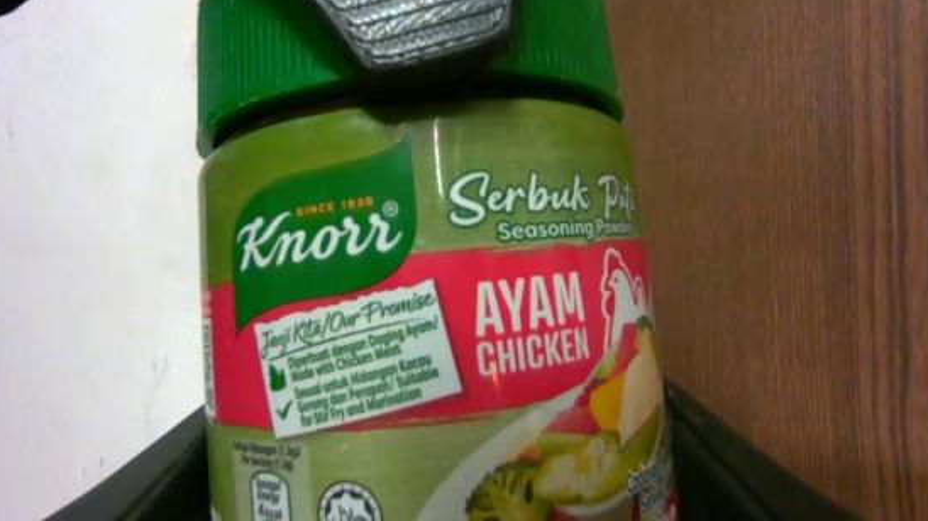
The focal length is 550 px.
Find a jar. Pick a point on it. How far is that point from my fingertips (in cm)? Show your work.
Where the fingertips would meet: at (448, 412), depth: about 9.5 cm
Jar: at (436, 383), depth: about 6.1 cm
Forward = object depth - fingertip depth = 6.1 - 9.5 = -3.4 cm
Right of the fingertips: about -0.1 cm
Down from the fingertips: about -1.5 cm
Total distance = sqrt(forward^2 + right^2 + down^2) = sqrt((-3.4)^2 + (-0.1)^2 + (-1.5)^2) = 3.7 cm
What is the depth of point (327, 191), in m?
0.064
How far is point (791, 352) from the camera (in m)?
0.258
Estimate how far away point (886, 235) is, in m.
0.235
